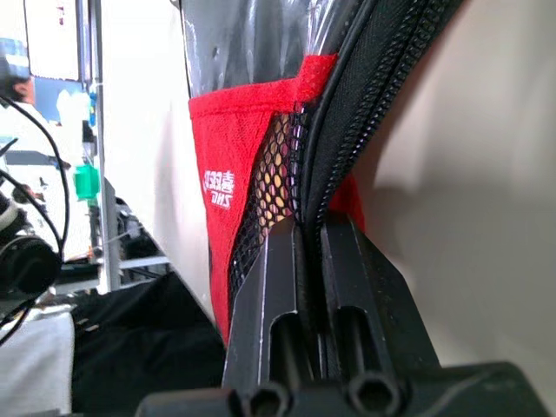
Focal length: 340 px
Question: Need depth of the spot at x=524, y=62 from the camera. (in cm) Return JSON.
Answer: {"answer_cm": 7.2}

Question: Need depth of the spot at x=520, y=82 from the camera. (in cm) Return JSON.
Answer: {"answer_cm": 7.2}

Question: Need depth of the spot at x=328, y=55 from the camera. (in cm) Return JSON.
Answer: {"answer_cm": 7.4}

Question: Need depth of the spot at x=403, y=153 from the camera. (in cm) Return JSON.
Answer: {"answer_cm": 9.2}

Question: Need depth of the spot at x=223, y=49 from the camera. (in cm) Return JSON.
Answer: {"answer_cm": 14.5}

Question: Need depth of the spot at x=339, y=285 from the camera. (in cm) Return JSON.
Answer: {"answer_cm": 6.6}

